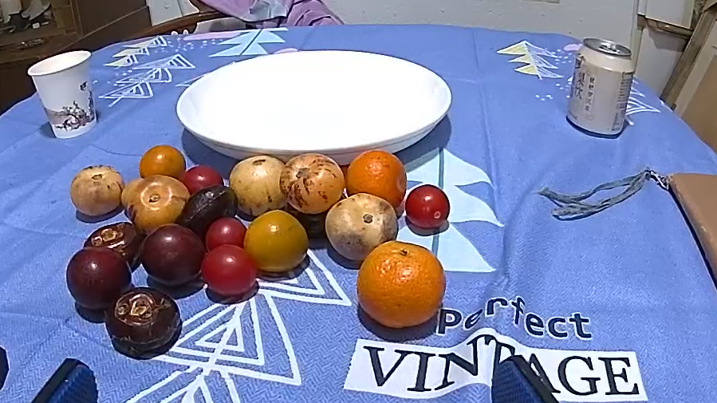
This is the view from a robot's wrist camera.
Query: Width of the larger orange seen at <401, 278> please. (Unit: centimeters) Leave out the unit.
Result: 4.5
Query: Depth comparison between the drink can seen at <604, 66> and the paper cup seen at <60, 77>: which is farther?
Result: paper cup
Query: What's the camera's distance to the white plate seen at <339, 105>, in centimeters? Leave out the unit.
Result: 48.9
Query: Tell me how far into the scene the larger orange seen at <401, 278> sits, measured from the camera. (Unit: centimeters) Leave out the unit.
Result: 24.1
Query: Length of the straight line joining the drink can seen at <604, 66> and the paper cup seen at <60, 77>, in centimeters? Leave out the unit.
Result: 55.0
